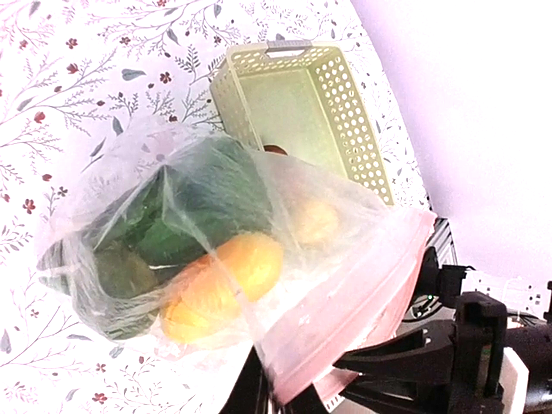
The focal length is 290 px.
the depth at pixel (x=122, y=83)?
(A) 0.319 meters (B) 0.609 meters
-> A
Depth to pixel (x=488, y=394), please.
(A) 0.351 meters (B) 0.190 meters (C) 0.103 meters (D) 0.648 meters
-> C
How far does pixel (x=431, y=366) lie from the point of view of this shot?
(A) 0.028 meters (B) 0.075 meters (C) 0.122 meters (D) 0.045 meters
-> C
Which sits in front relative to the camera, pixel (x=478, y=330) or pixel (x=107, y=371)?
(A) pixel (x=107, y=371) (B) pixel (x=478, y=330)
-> B
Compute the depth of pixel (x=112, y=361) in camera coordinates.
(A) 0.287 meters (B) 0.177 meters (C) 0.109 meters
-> A
